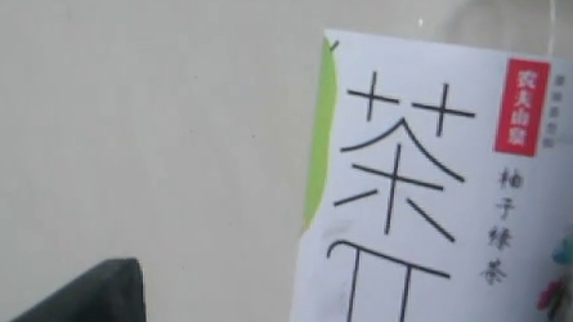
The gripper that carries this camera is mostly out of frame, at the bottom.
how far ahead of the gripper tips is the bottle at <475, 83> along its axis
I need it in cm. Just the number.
0.7
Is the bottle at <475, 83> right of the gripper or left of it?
right
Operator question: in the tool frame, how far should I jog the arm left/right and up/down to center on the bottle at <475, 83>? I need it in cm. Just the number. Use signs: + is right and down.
1.9, -4.2
